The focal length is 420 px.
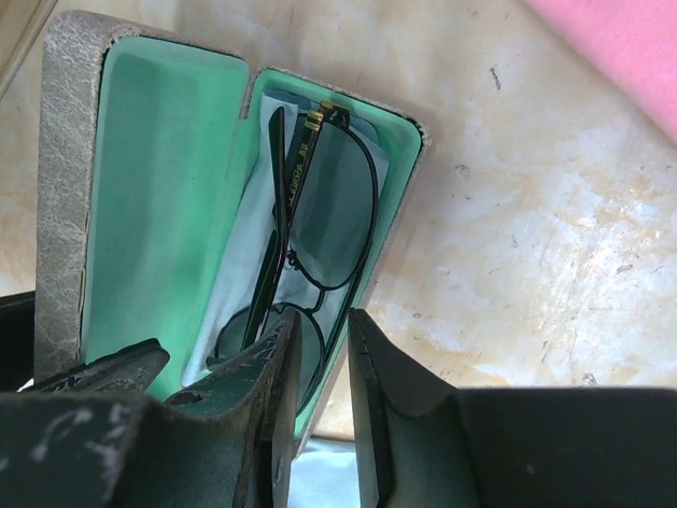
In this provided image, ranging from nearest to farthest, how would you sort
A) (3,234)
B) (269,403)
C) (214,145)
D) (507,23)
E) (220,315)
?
1. (269,403)
2. (507,23)
3. (214,145)
4. (220,315)
5. (3,234)

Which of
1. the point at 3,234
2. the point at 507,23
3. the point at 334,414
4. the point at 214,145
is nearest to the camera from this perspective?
the point at 507,23

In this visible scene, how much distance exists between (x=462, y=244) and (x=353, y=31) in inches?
3.37

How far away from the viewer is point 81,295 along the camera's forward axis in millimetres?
109

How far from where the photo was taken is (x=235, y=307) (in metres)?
0.173

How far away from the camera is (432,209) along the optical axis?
15.7 cm

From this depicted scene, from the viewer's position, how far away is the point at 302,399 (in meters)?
0.181

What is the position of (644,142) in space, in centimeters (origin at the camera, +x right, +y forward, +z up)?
(9.5, 13.0, 3.4)

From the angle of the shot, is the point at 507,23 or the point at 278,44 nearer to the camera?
the point at 507,23

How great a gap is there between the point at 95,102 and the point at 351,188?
7.8cm

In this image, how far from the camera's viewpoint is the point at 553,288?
15.1cm

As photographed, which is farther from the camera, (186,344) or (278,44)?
(186,344)

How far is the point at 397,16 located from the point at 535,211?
0.267 feet

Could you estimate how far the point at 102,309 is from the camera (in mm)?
128

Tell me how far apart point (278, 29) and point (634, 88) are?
118 millimetres

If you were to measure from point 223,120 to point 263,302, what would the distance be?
0.067 meters

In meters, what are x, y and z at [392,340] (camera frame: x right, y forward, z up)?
(0.023, 0.177, -0.036)

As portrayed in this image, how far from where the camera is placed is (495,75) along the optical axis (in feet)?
0.453

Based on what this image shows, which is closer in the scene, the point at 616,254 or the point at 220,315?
the point at 616,254

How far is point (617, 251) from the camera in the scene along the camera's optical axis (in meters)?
0.141

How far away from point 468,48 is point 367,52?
34mm

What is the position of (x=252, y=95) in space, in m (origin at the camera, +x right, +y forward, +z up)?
(-0.031, 0.150, 0.057)

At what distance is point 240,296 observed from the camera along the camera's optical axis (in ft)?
0.558
